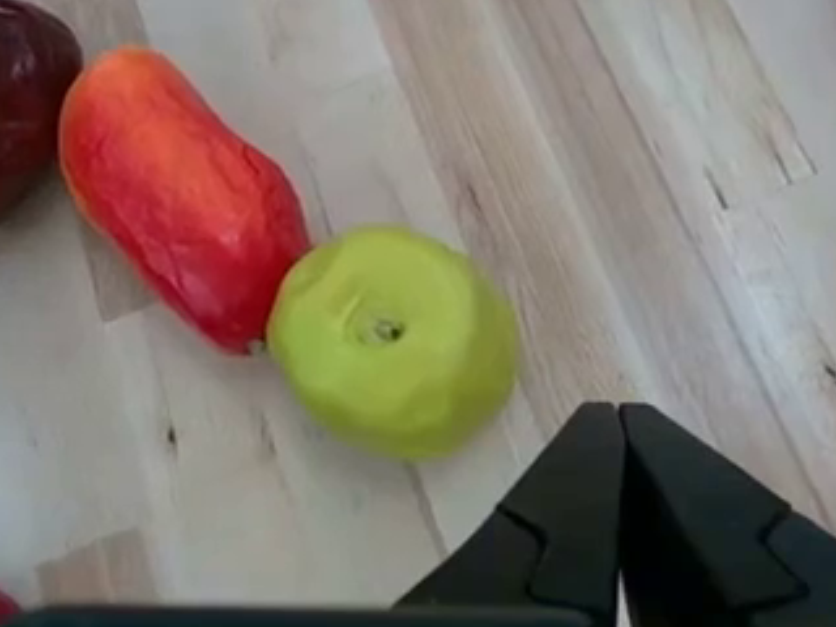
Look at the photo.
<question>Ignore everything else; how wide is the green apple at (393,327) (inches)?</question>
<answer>2.8 in.</answer>
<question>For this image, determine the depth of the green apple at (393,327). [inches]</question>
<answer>9.4 in.</answer>
